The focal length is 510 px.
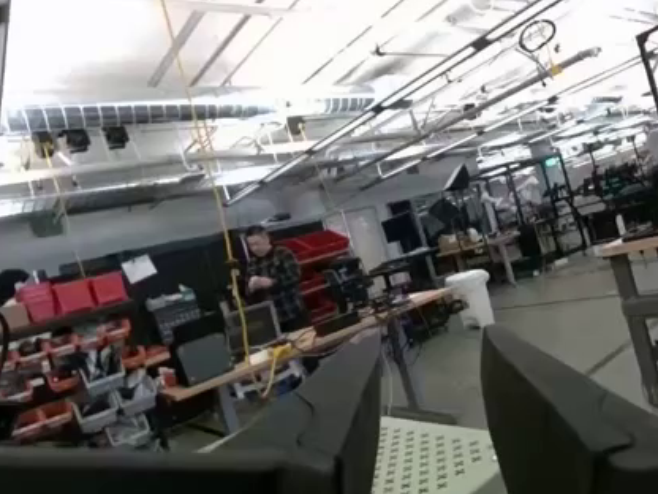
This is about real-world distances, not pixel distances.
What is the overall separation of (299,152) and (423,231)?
1.50 meters

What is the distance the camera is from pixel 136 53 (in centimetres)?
363.2

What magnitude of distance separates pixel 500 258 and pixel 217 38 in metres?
3.56

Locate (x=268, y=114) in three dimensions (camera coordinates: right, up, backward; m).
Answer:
(-0.520, 1.160, -4.579)

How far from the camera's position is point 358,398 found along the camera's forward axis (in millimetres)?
72

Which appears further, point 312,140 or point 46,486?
point 312,140

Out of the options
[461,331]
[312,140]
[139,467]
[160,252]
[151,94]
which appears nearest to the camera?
[139,467]

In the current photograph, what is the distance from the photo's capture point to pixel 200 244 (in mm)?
4611

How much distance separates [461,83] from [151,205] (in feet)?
10.77

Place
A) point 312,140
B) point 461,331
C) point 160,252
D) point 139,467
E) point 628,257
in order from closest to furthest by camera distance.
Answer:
point 139,467
point 628,257
point 160,252
point 461,331
point 312,140

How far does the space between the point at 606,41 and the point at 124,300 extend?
487.4cm

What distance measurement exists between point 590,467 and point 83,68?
162.56 inches

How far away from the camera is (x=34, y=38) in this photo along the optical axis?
317.5 centimetres

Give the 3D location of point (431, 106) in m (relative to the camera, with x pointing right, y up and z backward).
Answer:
(1.074, 1.458, -5.270)

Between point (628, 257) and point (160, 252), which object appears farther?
point (160, 252)

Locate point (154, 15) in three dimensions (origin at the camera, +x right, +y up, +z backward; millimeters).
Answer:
(-1066, 1429, -3275)

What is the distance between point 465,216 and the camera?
540.6 centimetres

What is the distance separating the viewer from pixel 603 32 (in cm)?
464.8

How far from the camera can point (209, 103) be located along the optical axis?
425.2 cm

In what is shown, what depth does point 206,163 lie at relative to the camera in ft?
15.58

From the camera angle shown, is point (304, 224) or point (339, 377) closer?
point (339, 377)

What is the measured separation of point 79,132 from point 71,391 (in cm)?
279.2

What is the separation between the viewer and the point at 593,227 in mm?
5166
